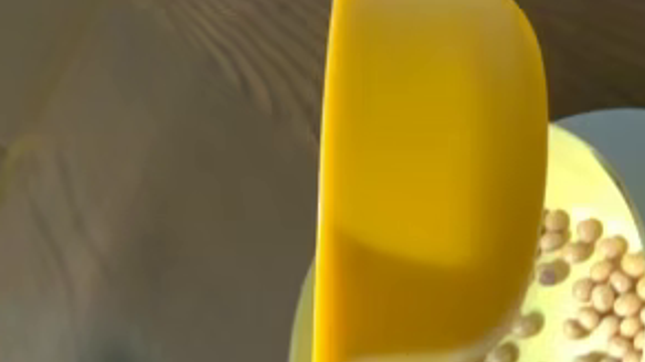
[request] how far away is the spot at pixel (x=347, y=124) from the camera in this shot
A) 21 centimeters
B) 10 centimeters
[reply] B
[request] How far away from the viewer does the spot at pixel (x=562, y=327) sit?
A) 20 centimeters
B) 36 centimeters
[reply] A
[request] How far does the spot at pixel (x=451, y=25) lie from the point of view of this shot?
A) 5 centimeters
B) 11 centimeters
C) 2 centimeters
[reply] B
